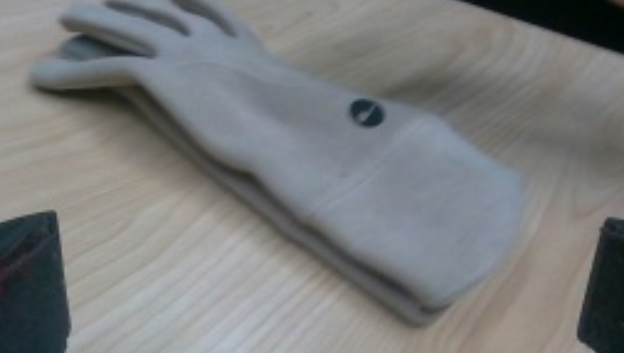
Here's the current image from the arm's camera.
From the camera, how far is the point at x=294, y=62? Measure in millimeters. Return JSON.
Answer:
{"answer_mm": 333}
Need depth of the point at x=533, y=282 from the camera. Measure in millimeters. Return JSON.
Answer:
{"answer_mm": 205}
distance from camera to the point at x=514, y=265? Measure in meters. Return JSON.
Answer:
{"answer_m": 0.212}
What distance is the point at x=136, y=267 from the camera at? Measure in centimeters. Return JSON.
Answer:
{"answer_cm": 17.9}
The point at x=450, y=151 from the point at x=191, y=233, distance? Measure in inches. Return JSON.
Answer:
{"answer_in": 4.2}
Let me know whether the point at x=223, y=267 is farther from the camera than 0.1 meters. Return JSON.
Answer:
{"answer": true}
